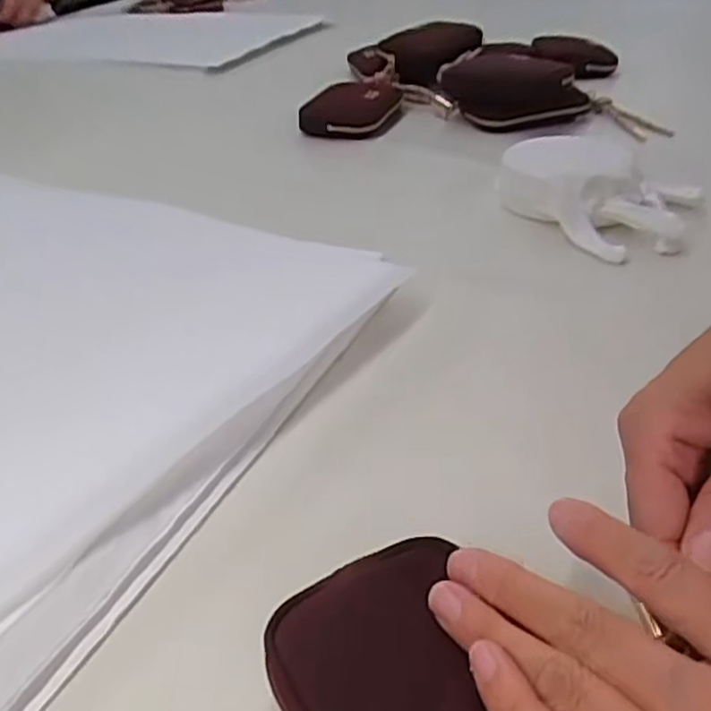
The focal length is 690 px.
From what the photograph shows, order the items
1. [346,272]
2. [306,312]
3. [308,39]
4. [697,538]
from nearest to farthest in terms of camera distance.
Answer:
[697,538], [346,272], [306,312], [308,39]

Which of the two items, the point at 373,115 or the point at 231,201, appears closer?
the point at 373,115

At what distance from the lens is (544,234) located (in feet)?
1.634

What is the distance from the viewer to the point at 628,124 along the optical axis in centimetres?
68.9

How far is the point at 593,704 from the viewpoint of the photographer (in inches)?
7.16

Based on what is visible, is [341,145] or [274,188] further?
[274,188]

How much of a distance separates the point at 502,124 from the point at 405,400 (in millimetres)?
416

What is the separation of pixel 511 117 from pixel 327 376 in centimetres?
42.6

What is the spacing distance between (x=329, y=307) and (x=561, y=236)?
176 mm

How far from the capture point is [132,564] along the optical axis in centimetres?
26.4

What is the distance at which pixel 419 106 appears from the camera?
78.7 centimetres

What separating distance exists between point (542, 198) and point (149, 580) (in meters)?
0.374

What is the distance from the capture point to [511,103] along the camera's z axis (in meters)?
0.651

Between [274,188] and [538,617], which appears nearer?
[538,617]

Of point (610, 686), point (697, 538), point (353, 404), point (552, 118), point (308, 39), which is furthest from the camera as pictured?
point (308, 39)

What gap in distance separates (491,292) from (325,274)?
12.4 cm

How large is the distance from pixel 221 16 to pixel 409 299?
1.148 metres

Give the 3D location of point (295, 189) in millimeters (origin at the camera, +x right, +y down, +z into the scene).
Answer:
(-86, -240, 998)

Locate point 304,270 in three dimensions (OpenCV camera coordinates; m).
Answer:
(-0.037, -0.061, 0.498)

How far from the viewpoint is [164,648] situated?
23.7 cm

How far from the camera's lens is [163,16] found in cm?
137.2

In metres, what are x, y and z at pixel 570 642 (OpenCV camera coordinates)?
(0.061, 0.082, 0.196)

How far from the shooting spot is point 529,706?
0.604 feet
